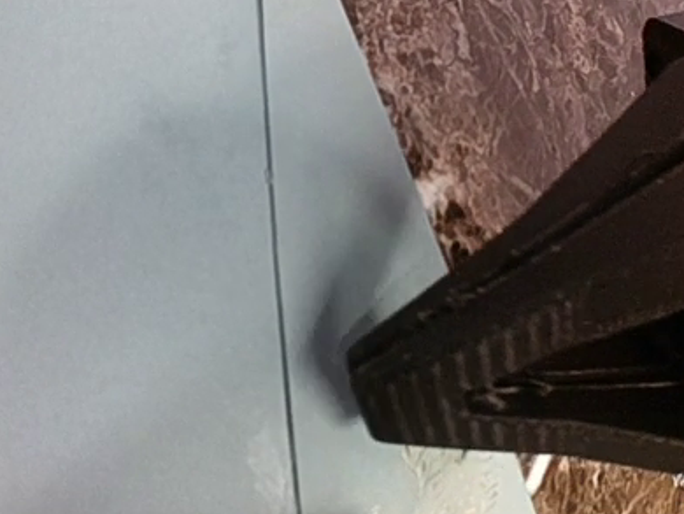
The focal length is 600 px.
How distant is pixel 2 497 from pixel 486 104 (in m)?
0.130

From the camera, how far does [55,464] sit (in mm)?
70

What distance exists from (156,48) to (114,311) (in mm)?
42

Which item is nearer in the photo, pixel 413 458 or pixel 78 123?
pixel 78 123

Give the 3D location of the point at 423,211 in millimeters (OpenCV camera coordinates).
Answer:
(16, -9, 120)

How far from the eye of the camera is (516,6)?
0.527ft

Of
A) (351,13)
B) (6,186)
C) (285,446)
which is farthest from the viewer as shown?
(351,13)

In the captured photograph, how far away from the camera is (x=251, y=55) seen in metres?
0.100

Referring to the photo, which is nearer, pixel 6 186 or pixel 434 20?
pixel 6 186

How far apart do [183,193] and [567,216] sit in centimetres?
5.6

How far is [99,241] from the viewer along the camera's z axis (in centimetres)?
7.9

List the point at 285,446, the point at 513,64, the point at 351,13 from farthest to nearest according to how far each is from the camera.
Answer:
1. the point at 513,64
2. the point at 351,13
3. the point at 285,446

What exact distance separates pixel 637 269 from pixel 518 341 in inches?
0.73

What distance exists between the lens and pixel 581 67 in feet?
0.588

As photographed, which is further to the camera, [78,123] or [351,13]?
[351,13]

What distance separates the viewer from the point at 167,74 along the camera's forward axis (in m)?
0.090

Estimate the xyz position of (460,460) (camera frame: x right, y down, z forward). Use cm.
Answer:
(2.4, 4.1, 11.5)

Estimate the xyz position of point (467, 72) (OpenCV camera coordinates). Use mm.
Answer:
(30, -45, 139)

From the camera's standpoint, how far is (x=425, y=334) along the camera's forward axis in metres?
0.084

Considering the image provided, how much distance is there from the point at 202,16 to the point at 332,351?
6.1 cm

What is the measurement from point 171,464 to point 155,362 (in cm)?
1.5

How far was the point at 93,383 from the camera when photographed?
0.249ft

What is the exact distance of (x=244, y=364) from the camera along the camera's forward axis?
91 millimetres
